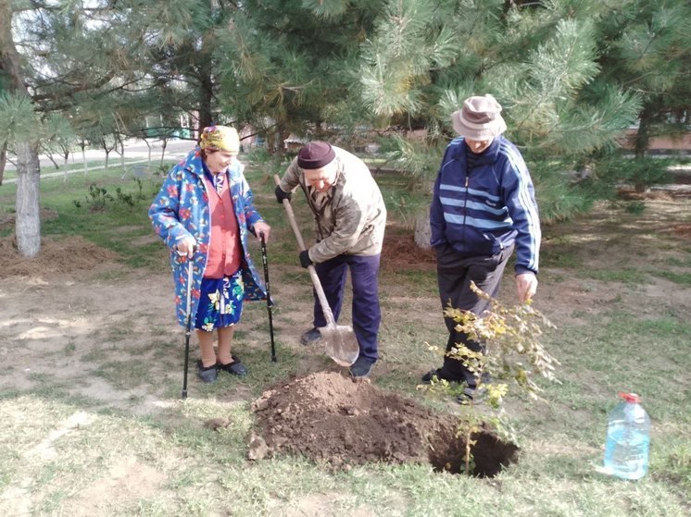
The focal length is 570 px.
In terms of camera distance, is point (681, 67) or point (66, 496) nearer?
point (66, 496)

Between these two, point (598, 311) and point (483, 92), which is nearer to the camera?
point (483, 92)

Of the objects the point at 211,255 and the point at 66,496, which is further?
the point at 211,255

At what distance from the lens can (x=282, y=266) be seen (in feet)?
19.5

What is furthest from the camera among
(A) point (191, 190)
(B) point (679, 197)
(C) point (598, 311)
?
(B) point (679, 197)

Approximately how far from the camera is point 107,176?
46.1ft

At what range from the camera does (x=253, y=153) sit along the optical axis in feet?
15.4

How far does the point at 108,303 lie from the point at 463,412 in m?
3.31

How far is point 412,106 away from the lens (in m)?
3.71

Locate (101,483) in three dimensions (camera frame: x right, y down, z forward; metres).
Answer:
(-1.06, 0.98, 2.49)

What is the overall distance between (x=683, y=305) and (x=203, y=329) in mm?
3853

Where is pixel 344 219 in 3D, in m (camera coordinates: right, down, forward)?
(-0.01, -0.21, 3.13)

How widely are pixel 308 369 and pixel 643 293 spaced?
3214 millimetres

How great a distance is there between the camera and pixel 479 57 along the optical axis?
4062 mm

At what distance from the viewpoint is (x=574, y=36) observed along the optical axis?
133 inches

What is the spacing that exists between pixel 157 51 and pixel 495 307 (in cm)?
427

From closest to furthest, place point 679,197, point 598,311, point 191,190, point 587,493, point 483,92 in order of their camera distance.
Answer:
point 587,493
point 191,190
point 483,92
point 598,311
point 679,197

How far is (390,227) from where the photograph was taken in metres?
7.53

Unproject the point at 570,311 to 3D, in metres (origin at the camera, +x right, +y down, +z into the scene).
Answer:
(1.81, 0.42, 4.62)

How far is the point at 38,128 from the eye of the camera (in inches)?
159

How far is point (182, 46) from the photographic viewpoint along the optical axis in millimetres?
5527

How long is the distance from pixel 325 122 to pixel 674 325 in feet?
10.1

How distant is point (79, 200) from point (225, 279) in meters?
7.58
